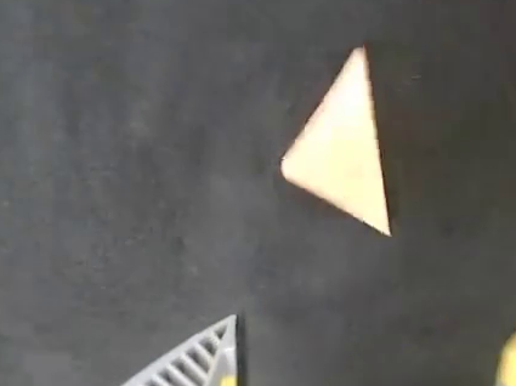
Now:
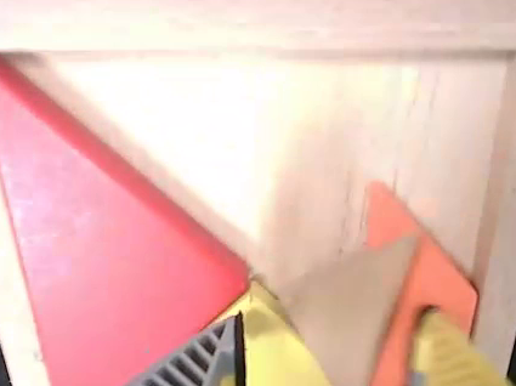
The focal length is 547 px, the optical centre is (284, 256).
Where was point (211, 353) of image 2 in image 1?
on the gripper
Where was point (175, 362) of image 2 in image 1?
on the gripper
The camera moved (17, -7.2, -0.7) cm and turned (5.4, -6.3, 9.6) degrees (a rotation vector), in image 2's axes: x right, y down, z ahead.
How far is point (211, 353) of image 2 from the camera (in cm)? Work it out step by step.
In image 1: it moves with the camera, so can't triangulate
Depth by eye ~ 11.8 cm
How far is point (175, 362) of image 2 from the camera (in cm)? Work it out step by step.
In image 1: it moves with the camera, so can't triangulate
Depth by eye ~ 11.1 cm
